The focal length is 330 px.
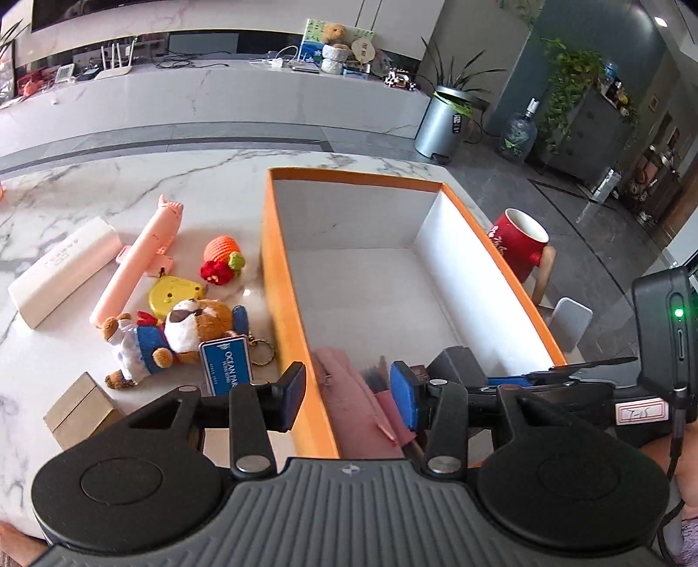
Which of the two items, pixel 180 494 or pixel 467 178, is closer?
pixel 180 494

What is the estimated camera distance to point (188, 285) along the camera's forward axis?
302 millimetres

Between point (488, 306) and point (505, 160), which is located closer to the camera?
point (488, 306)

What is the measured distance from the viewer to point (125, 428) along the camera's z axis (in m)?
0.061

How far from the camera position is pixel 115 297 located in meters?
0.258

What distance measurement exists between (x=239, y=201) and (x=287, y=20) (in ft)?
5.263

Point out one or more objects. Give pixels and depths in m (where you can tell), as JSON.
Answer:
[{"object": "tan box", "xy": [81, 412]}, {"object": "pink fan", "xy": [140, 257], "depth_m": 0.288}, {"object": "yellow tape measure", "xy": [172, 297]}, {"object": "bear keychain", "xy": [183, 336], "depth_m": 0.230}, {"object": "red mug", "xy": [519, 244], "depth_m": 0.416}, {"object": "bin", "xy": [441, 122], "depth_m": 1.582}]

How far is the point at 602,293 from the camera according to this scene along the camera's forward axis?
142.5cm

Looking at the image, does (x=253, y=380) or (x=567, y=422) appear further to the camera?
(x=253, y=380)

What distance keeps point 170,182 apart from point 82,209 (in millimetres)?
151

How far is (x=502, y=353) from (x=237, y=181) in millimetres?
438

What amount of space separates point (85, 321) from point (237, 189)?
290 mm

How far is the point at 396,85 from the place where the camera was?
5.294 ft

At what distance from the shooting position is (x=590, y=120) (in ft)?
6.349

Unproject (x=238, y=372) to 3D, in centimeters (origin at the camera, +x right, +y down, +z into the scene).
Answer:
(-9.2, 6.6, 25.2)

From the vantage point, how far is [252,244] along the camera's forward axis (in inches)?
15.31

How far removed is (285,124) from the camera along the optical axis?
1.586 m

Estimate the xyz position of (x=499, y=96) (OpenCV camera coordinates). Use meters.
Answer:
(1.150, -1.513, 1.995)
